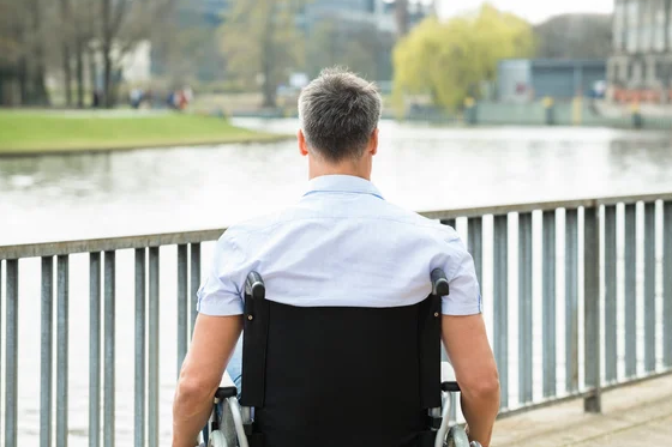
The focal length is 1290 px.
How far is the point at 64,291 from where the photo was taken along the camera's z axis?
3509 mm

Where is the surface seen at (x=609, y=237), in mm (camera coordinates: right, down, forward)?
(1076, 57, 5084)

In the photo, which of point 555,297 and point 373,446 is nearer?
point 373,446

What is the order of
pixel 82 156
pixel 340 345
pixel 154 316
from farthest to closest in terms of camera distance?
pixel 82 156, pixel 154 316, pixel 340 345

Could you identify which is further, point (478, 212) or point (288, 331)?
point (478, 212)

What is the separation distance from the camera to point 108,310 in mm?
3628

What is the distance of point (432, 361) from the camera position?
8.05 feet

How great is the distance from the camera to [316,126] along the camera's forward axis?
2418 millimetres

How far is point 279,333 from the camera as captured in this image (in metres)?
2.39

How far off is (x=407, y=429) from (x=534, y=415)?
294cm

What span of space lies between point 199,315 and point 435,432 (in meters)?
0.50

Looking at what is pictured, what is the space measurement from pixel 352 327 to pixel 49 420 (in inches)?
57.4

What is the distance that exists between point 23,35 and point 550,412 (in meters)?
77.5

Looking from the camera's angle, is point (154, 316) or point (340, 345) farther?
point (154, 316)

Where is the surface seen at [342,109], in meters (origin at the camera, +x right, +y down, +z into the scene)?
(0.01, -0.21, 2.39)

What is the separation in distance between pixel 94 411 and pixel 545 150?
51.9m

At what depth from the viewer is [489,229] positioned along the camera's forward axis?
1578 centimetres

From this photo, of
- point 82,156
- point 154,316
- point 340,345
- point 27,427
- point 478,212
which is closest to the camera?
point 340,345

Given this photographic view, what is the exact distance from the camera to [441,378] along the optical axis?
2.53 meters

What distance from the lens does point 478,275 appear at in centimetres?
463

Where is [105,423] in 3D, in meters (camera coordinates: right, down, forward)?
(-0.67, 0.58, 3.75)

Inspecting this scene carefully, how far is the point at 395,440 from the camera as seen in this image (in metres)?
2.44

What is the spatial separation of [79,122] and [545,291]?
5829 cm
